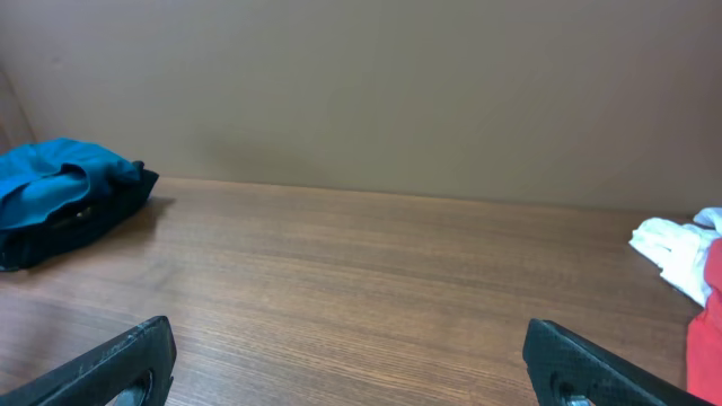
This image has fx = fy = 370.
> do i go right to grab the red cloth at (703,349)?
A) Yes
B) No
A
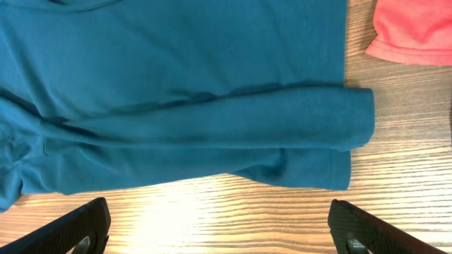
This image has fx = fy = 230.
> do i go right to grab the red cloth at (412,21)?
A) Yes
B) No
A
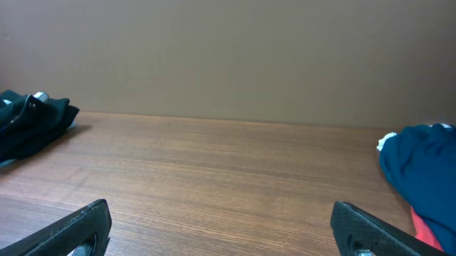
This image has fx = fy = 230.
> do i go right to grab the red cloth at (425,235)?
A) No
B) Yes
B
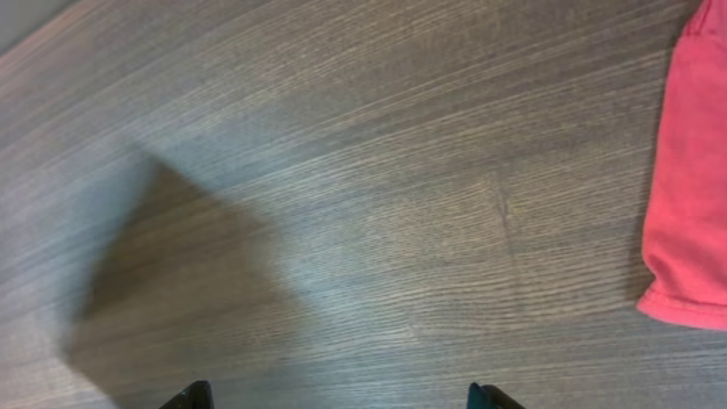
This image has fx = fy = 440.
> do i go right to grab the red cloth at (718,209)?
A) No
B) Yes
B
